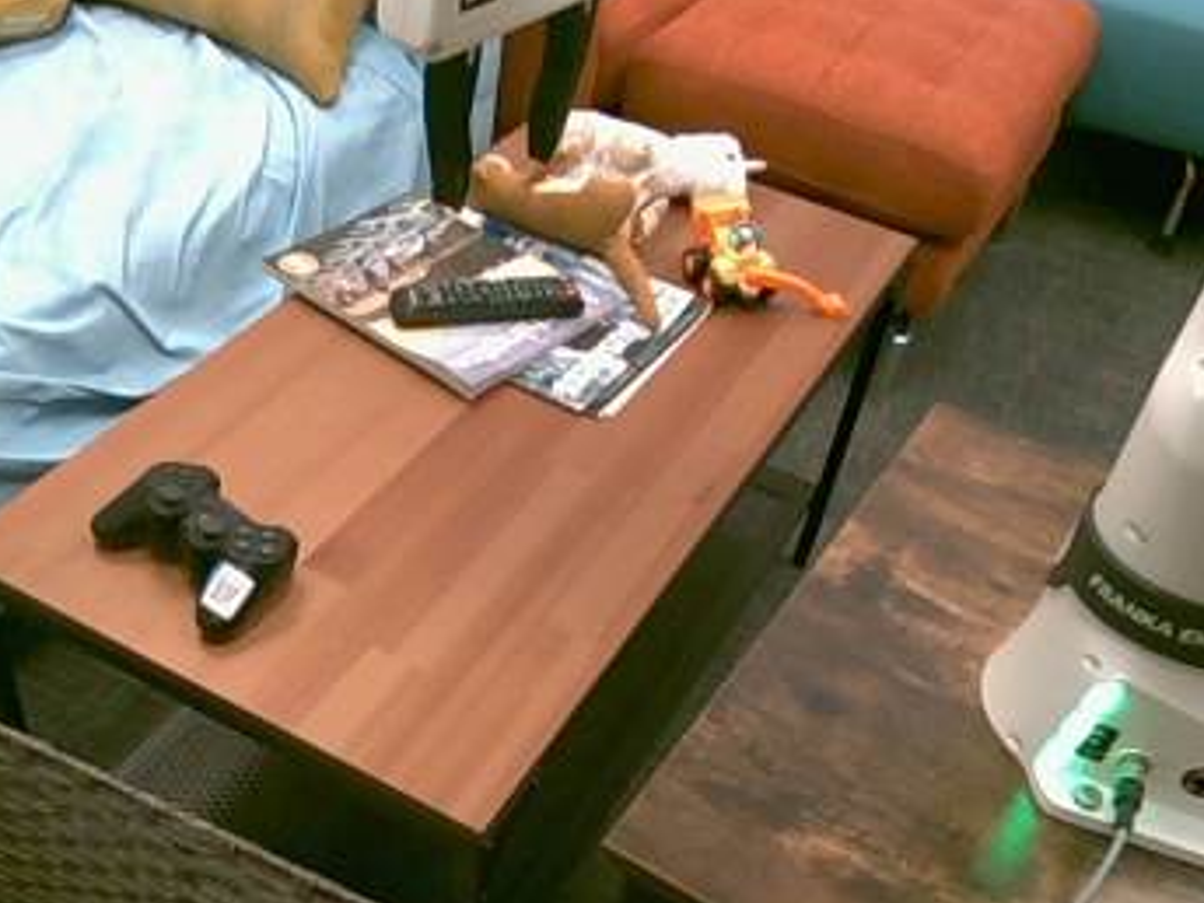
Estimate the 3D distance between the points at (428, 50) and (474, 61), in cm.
5.0
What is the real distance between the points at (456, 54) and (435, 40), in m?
0.04
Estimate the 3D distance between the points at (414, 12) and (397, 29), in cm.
1.4
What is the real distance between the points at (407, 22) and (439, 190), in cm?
12.2
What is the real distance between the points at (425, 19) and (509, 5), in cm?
6.5
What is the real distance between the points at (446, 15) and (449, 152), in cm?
9.4
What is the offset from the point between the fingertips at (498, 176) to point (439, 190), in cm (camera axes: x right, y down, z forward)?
-3.3, 1.9, -3.1
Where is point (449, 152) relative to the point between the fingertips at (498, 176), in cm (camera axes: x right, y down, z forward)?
-2.7, 0.7, -5.7
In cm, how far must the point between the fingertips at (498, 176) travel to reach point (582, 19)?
9.5
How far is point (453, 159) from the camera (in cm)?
74.1
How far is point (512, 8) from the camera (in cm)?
69.1
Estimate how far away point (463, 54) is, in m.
0.69
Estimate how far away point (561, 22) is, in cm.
76.1
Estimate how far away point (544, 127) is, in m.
0.81
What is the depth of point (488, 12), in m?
0.68
